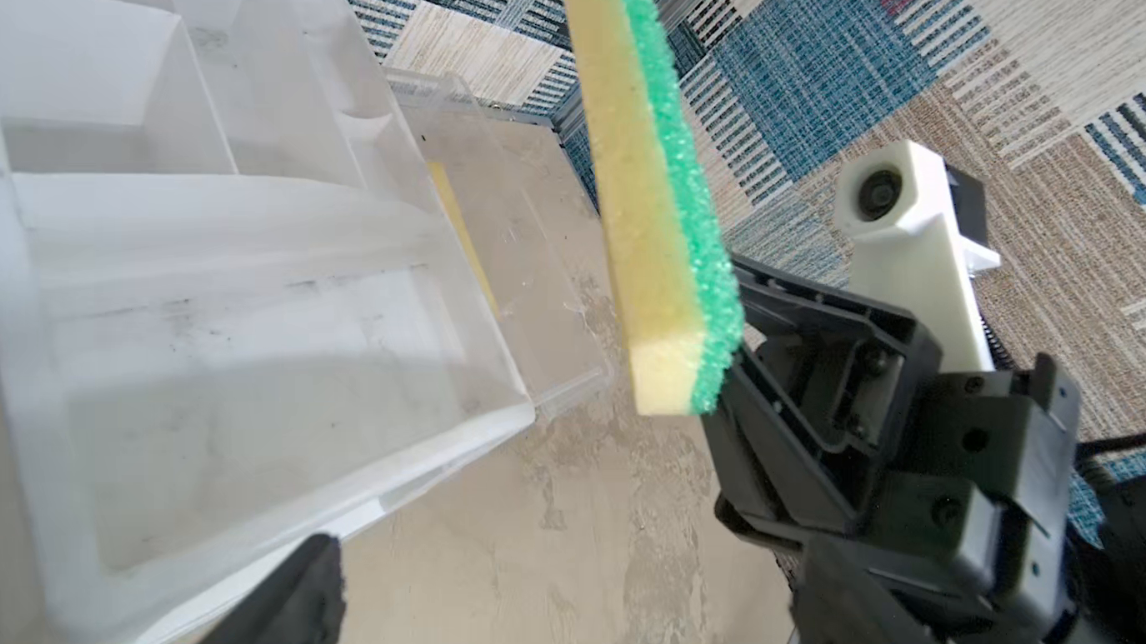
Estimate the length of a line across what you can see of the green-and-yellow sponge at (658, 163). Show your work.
Real span: about 2.2 cm
Edges: (595, 176), (695, 156)
Span in the image = sqrt((695 - 595)^2 + (176 - 156)^2) = 102 px
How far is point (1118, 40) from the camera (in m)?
0.540
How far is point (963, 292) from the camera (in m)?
0.187
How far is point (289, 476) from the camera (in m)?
0.186
